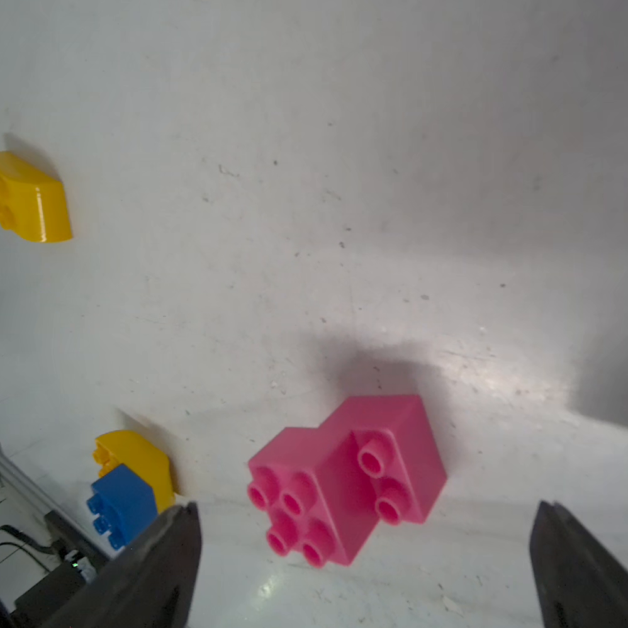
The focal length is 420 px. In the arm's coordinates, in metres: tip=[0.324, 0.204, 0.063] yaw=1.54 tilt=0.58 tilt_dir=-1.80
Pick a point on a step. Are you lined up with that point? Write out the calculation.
Step: at (346, 476)
Going straight down, the gripper lands at: (452, 411)
Gap right in the image ≈ -0.022 m
Gap up in the image ≈ -0.014 m
Image right, in the arm's axes = (cos(yaw), sin(yaw)) = (cos(1.54), sin(1.54)) = (0.031, 1.000)
Image up, in the arm's axes = (-sin(yaw), cos(yaw)) = (-1.000, 0.031)
Move = gap right * image right + gap up * image up = -0.022 * (0.031, 1.000) + (-0.014) * (-1.000, 0.031) = (0.013, -0.022) m
Target = tip + move = (0.324, 0.204) + (0.013, -0.022) = (0.337, 0.182) m
Length of the move = sqrt(0.013^2 + (-0.022)^2) = 0.026 m
Lined up (within 0.02 m)? 0.026 >= 0.02, so no
